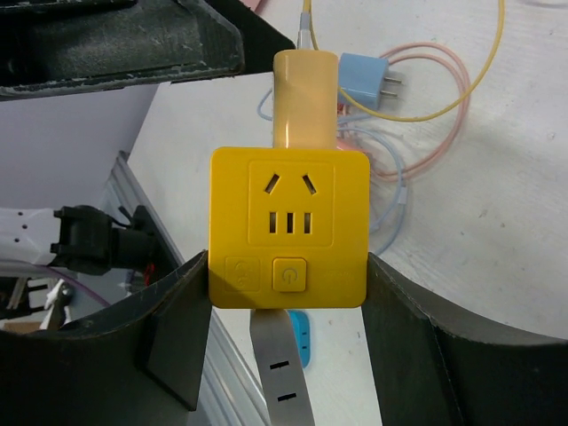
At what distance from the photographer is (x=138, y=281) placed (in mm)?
587

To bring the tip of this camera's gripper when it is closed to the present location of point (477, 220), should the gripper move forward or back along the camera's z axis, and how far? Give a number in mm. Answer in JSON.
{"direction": "forward", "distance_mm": 103}

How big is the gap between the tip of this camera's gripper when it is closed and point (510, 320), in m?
0.174

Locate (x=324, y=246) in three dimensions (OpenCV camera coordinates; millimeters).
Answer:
(12, 10, 127)

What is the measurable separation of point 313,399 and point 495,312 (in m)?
0.180

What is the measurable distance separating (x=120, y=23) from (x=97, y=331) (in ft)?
0.301

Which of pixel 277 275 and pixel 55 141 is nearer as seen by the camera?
pixel 277 275

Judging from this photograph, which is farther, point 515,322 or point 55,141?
point 55,141

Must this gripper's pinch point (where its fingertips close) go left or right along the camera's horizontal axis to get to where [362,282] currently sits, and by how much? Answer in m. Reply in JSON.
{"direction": "right", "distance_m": 0.028}

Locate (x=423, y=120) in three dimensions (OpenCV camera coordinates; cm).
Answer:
(11.2, -8.3, 29.4)

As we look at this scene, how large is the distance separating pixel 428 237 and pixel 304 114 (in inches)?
7.20

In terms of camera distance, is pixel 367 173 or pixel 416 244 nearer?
pixel 367 173

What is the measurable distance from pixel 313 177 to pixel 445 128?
201 mm

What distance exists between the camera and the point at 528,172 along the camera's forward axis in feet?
0.773

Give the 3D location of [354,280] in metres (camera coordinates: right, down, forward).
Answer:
(0.023, 0.023, 0.128)

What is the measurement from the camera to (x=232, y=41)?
0.105 m

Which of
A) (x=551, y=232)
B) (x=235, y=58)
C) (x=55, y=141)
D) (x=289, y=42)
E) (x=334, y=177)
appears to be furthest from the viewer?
(x=55, y=141)

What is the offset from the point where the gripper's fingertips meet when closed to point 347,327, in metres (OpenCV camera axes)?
(0.052, 0.080, 0.162)

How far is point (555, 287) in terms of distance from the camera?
0.708ft

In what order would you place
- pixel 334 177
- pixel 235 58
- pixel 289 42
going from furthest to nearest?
pixel 289 42 → pixel 334 177 → pixel 235 58

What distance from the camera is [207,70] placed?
10.8 cm

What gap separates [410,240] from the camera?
285 mm

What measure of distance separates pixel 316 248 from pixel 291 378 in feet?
0.160

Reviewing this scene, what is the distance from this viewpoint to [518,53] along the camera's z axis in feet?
0.825

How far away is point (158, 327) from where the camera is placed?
3.22 inches

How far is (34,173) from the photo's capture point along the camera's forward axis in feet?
2.228

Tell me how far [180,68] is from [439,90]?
0.247m
